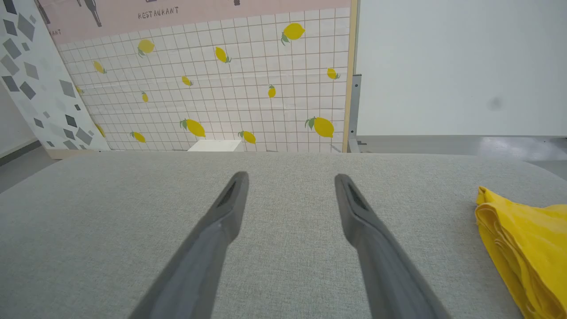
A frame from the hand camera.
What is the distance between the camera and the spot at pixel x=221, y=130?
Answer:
99.5 centimetres.
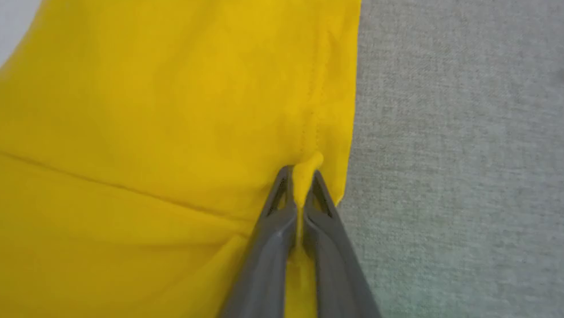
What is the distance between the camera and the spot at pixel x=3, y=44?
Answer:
11.3 centimetres.
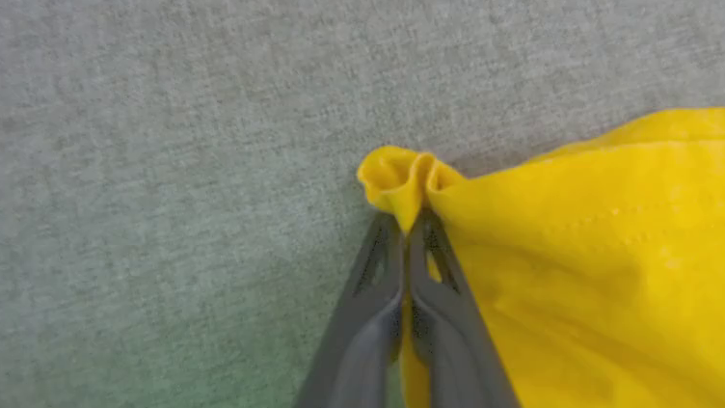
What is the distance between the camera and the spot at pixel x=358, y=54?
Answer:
9.9 centimetres.
